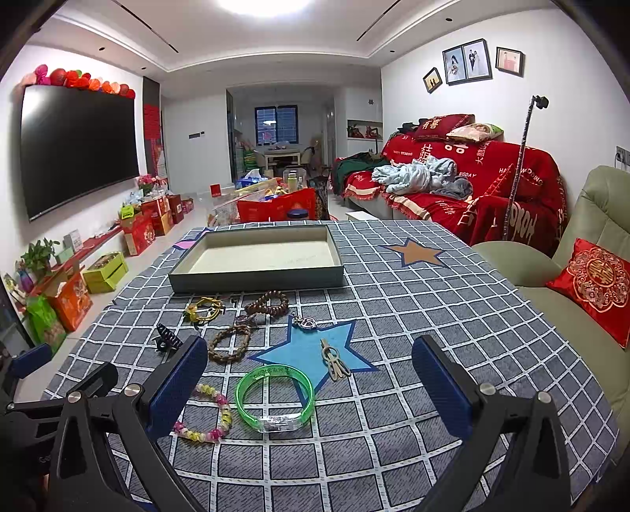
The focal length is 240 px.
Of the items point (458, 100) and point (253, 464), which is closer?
point (253, 464)

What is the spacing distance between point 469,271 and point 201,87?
5.33 metres

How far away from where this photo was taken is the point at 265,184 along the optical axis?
124.6 cm

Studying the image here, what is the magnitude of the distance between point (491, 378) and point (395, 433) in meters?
0.13

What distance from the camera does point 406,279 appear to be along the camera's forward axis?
390 mm

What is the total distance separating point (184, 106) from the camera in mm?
3586

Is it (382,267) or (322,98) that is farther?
(322,98)

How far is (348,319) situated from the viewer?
0.31m

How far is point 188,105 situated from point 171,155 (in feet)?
3.60

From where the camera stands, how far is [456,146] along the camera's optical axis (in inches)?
62.40

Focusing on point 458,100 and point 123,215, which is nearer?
point 458,100

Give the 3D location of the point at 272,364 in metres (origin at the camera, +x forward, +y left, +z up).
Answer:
(0.231, 0.037, -0.097)

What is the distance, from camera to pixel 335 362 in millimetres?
243

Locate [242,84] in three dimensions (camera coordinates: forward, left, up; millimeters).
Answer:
(3549, 1268, 3578)

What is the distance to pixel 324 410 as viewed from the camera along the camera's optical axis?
194 mm

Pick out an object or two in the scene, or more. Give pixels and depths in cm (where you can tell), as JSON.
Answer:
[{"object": "green bangle", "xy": [275, 397]}, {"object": "red cushion", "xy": [595, 284]}, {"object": "cluttered coffee table", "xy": [276, 201], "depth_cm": 94.3}, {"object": "pink-yellow bead bracelet", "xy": [209, 414]}, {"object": "empty grey-green tray", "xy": [256, 281], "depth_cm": 36.6}, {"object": "red-covered sofa", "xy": [489, 165], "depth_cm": 127.5}]

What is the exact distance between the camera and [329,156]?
5.51 m

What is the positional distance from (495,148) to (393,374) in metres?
1.86
